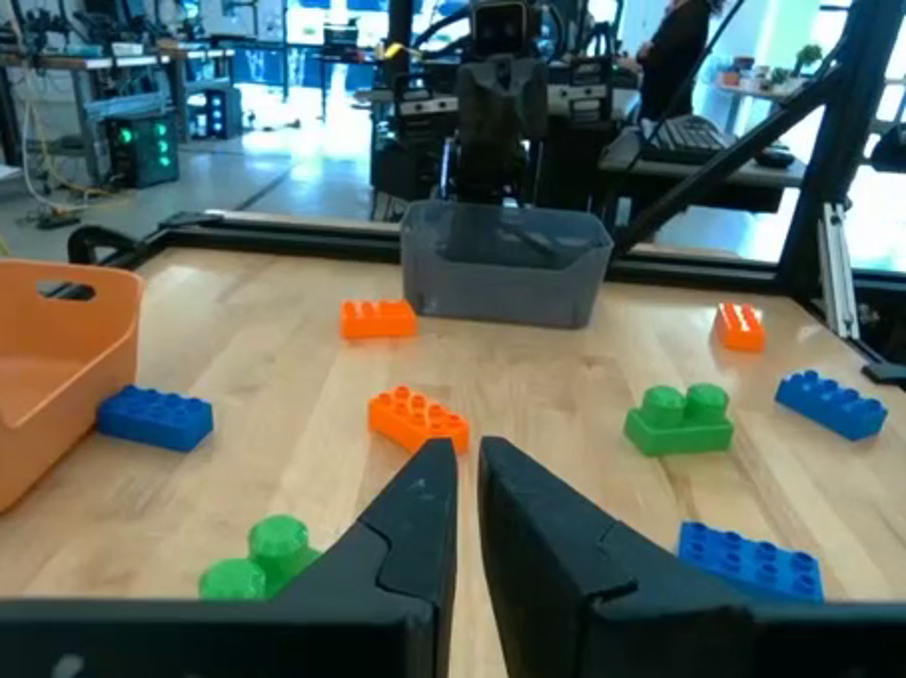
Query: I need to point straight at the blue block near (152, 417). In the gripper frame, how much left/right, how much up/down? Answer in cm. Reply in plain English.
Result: In the end effector's frame, pointing the fingers straight at the blue block near (152, 417) calls for a shift of 16.9 cm left and 11.1 cm down.
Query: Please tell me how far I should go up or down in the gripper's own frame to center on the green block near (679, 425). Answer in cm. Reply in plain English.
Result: For the arm to point straight at the green block near (679, 425), its up/down shift in the end effector's frame is 12.6 cm down.
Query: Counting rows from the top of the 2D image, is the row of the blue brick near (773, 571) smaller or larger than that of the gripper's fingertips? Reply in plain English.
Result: The row number is larger for the blue brick near (773, 571).
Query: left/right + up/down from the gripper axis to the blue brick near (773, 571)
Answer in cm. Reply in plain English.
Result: To center the blue brick near (773, 571) on the tool axis, the gripper moves 16.3 cm right and 14.1 cm down.
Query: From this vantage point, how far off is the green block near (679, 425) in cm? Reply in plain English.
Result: The camera is 42.3 cm from the green block near (679, 425).
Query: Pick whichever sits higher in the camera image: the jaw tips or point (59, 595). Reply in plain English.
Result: The jaw tips are higher in the camera image.
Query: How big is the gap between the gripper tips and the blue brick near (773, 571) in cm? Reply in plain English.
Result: I'd put it at 26.8 cm.
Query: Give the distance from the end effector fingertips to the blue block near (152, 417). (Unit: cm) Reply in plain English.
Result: That's about 33.5 cm.
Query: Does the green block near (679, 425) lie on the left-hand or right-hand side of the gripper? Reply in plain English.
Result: Right, judging by the image.
